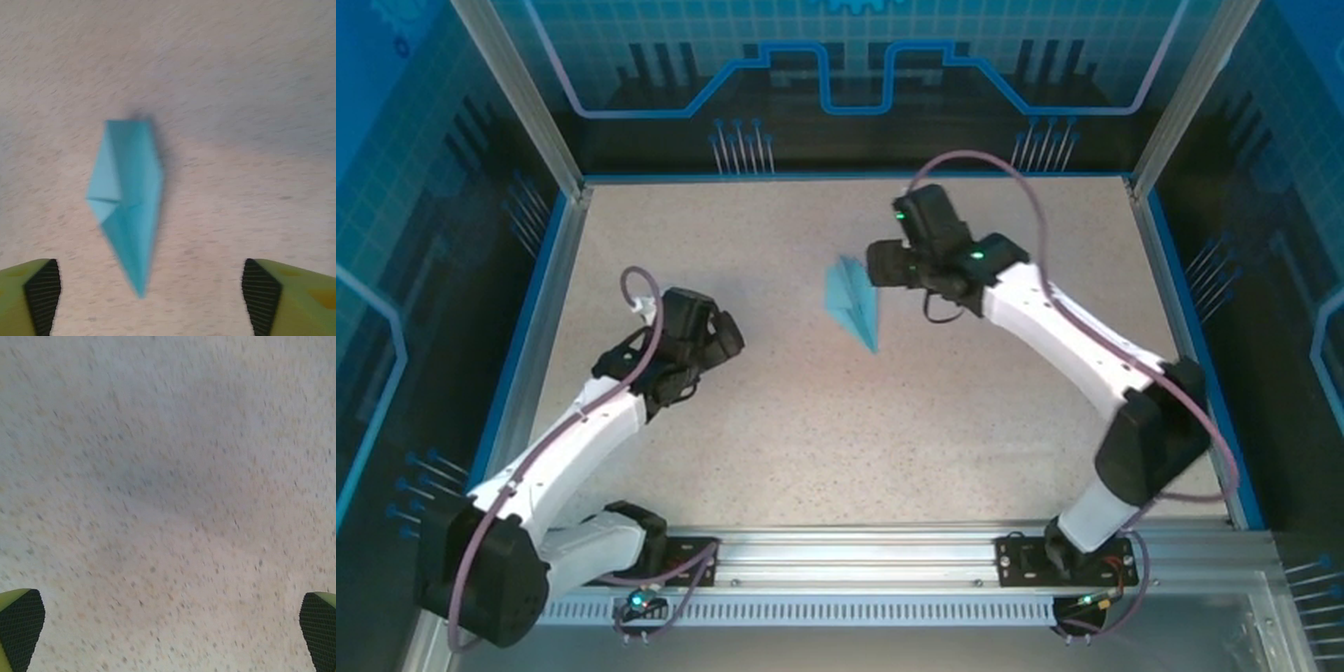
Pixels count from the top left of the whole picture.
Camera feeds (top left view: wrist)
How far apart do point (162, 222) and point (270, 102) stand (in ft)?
0.633

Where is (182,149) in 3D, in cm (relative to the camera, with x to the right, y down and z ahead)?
(1.7, -2.1, 33.1)

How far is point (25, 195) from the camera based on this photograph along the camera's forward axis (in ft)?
1.082

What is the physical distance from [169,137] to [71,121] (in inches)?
5.24

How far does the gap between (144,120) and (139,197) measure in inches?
4.10

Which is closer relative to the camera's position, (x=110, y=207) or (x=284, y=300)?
(x=284, y=300)

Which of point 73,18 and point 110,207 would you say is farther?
point 73,18

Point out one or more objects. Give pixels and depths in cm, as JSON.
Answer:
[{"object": "paper plane", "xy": [126, 203], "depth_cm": 29.4}]

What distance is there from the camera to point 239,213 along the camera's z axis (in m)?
0.304

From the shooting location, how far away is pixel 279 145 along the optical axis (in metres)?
0.323

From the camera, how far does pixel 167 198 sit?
1.034ft

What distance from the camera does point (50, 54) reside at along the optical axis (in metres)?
0.393

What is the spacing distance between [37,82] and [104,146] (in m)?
0.150

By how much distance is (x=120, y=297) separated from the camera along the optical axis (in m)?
0.286

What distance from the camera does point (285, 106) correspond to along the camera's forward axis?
13.24 inches

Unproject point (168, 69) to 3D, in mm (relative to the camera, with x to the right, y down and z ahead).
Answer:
(0, -132, 366)

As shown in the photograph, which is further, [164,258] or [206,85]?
[206,85]

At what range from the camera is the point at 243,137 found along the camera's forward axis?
12.96 inches
